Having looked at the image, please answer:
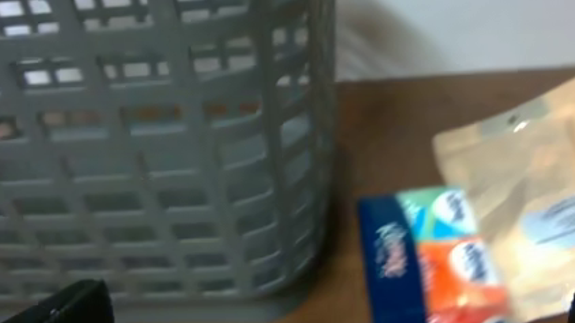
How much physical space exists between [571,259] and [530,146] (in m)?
0.116

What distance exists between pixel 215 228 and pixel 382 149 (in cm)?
26.2

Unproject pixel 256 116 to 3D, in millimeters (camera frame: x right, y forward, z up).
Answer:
(-12, 187, 19)

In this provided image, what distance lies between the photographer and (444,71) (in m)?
0.586

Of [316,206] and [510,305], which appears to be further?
[316,206]

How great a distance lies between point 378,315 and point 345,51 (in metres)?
0.442

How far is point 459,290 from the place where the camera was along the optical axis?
21.8 centimetres

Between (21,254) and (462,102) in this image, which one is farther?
(462,102)

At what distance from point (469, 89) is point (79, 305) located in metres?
0.532

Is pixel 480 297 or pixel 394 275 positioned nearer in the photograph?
pixel 480 297

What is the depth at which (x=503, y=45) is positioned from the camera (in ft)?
1.815

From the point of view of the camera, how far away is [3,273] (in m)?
0.265

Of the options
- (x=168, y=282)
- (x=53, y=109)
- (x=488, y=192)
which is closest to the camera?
(x=53, y=109)

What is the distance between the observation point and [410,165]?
41.4cm

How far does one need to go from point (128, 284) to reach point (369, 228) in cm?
14.5

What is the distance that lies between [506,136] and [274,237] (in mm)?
257

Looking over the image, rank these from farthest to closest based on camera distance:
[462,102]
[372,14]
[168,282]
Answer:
[372,14], [462,102], [168,282]

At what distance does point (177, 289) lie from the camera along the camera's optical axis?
0.871 ft

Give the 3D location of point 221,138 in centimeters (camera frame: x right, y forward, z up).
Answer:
(-2.6, 18.1, 0.9)

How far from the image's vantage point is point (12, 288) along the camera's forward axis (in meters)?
0.277

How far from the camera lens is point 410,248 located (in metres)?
0.252

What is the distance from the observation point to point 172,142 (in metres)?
0.183

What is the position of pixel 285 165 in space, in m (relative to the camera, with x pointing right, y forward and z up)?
(0.000, 0.216, -0.002)
